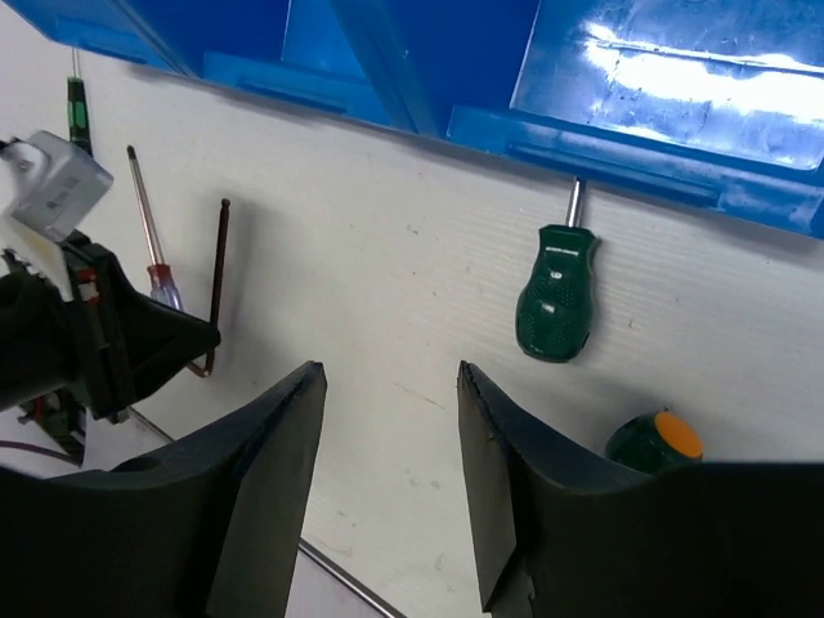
Operator: Is the bright blue three-compartment plastic tray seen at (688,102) further left than the gripper is? Return a boolean.
Robot: false
Operator: How far ahead of the fingertips, in the direction they point, is the bright blue three-compartment plastic tray? Give it in inches. Leave out the unit.
Robot: 4.4
Operator: Would a 20 inches advance of the TCP along its approach vector fall short of the green-and-black screwdriver seen at (79,110)? Return a boolean.
Robot: false
